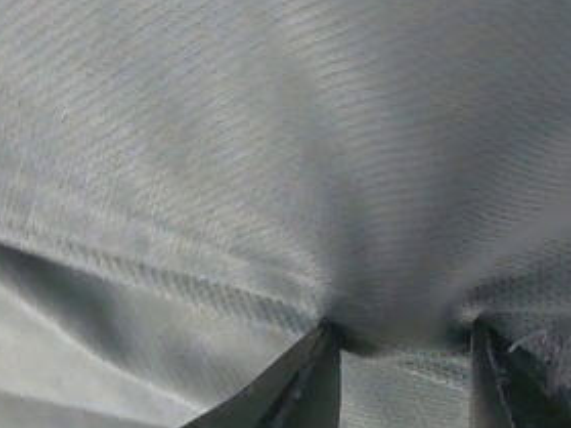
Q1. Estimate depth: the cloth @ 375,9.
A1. The cloth @ 375,9 sits about 10.5 centimeters away.

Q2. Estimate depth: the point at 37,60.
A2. The point at 37,60 sits about 12.7 centimeters away.

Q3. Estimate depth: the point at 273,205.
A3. The point at 273,205 sits about 13.3 centimeters away.

